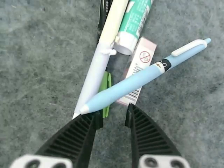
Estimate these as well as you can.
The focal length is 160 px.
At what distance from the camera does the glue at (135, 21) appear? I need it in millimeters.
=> That's 127mm.
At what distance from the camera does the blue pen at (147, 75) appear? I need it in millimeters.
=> That's 121mm.
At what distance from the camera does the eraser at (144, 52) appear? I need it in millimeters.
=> That's 129mm.
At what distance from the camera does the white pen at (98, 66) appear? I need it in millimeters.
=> That's 117mm.
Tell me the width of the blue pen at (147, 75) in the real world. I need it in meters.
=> Maybe 0.011m.
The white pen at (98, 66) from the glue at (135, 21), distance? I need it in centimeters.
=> Somewhere around 4.8cm.
